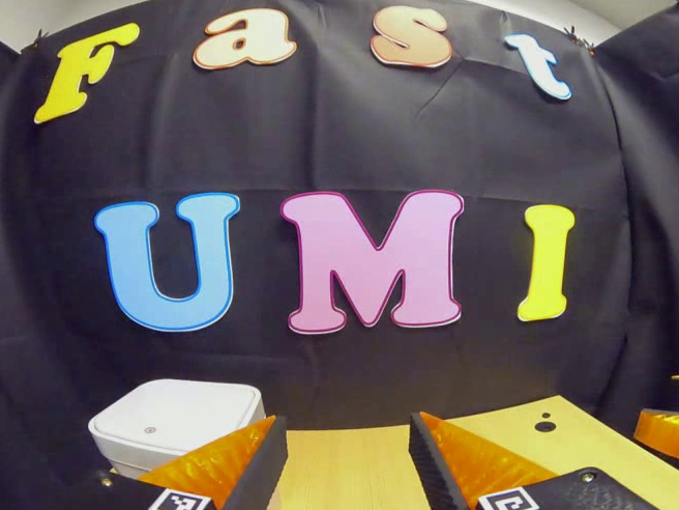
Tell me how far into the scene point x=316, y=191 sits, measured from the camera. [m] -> about 0.628 m
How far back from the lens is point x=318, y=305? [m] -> about 0.648 m
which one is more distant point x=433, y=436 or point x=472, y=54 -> point x=472, y=54
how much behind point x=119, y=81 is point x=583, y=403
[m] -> about 0.122 m
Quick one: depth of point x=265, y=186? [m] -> about 0.627 m
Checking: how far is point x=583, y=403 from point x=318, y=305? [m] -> about 0.863 m
